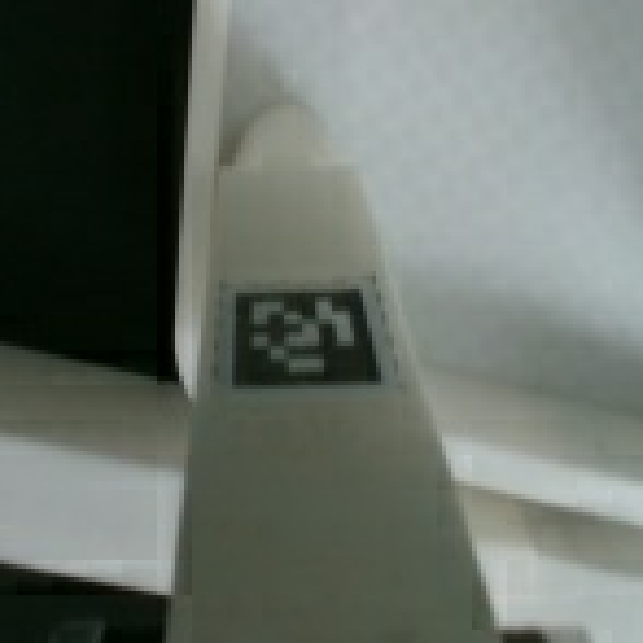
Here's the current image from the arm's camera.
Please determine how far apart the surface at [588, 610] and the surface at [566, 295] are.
4.7 cm
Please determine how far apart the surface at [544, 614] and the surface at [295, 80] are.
10.1 cm
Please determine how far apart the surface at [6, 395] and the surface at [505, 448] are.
13.0 cm
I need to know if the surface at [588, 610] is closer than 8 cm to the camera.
No
